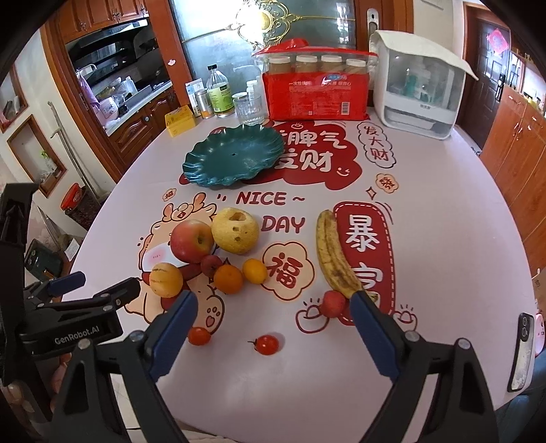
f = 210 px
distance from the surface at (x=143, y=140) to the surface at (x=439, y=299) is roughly 1859mm
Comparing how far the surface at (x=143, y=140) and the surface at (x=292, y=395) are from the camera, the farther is the surface at (x=143, y=140).
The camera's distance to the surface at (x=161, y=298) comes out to 292mm.
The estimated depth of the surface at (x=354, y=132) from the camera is 474mm.
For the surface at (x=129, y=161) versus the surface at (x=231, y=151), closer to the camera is the surface at (x=231, y=151).
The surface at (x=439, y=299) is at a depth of 228mm.
